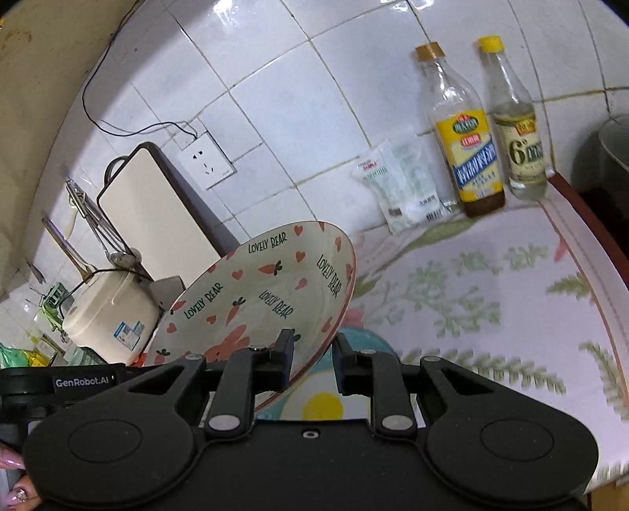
**Question:** Tell me how far into the scene pixel 332,397 sits, measured from the camera. Give it in inches. Spell it out.
**Answer:** twelve inches

**Question:** Please verify whether the lens is less than 7 inches from pixel 523,124. Yes or no?
**Answer:** no

**Question:** What's the distance to pixel 430,67 from the camera position, in inches? Spell it out.
**Answer:** eleven inches

**Question:** Check if pixel 489,339 is closer to camera than pixel 170,127. Yes or no?
**Answer:** yes

**Question:** does the camera sit more than 7 inches from pixel 474,92
Yes or no?
**Answer:** yes

**Question:** From the camera, how far is pixel 477,333, in inches? Spell it out.
**Answer:** eleven inches

**Question:** How far off is pixel 430,67 from pixel 489,339, in inches? Spell it out.
**Answer:** thirteen inches

